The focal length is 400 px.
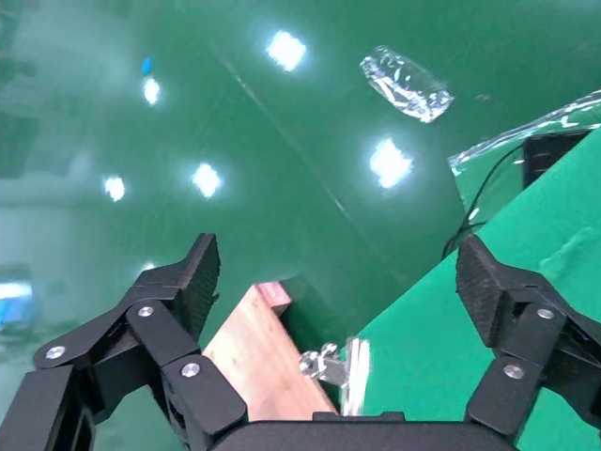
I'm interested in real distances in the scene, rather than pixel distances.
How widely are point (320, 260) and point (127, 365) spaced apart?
283 millimetres

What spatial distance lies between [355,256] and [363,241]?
0.052ft

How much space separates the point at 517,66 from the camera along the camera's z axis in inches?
11.15

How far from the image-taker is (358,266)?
0.355m

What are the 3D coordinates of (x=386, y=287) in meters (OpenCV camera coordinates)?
(0.073, 0.053, 0.338)

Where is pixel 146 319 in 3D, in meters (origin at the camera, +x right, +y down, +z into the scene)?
(-0.040, 0.025, 0.106)

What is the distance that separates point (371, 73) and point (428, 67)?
2.04 inches

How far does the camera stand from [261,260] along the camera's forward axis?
425mm

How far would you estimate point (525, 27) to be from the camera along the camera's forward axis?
0.282 meters

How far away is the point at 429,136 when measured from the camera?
320 millimetres

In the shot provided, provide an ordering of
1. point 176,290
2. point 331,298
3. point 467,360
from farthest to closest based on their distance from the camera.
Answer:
point 331,298 → point 467,360 → point 176,290

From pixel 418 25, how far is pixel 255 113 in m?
0.186

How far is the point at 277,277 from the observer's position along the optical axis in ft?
1.349

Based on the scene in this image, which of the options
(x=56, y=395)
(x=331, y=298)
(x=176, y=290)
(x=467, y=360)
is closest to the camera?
(x=56, y=395)

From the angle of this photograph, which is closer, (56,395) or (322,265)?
(56,395)

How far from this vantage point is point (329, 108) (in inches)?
14.98

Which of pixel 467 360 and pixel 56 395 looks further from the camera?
pixel 467 360

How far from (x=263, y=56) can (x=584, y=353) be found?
41.4 centimetres

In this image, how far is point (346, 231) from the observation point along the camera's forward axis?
36.4cm

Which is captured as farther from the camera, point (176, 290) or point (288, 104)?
point (288, 104)

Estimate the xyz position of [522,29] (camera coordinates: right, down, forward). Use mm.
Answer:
(156, -137, 283)

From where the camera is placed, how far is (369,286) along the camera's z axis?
1.139ft

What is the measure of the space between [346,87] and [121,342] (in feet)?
1.053
